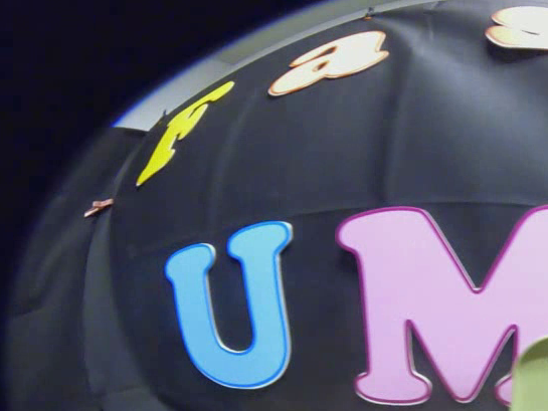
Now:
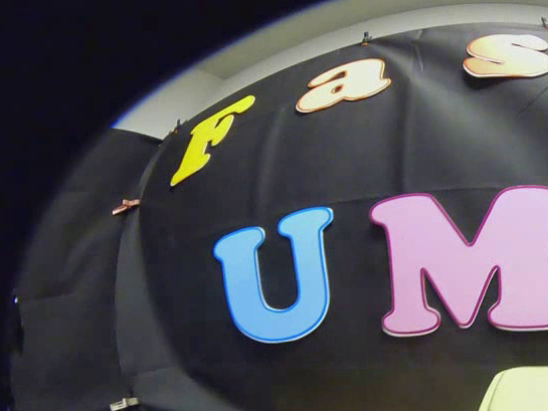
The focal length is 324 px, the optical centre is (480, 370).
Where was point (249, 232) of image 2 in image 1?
[199, 250]
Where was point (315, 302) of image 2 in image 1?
[273, 348]
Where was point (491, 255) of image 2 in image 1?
[507, 309]
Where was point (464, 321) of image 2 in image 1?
[462, 394]
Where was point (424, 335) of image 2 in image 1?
[410, 405]
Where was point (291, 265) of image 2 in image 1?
[243, 297]
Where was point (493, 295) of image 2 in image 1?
[505, 366]
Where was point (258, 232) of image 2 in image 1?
[208, 251]
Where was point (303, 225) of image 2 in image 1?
[256, 245]
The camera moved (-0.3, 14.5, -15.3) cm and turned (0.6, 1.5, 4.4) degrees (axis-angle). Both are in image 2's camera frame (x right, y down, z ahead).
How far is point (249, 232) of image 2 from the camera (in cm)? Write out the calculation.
In image 1: (199, 250)
Lens distortion: too large to triangulate
Depth by eye ≈ 48.1 cm
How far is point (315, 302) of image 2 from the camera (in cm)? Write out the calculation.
In image 1: (273, 348)
Lens distortion: too large to triangulate
Depth by eye ≈ 57.7 cm
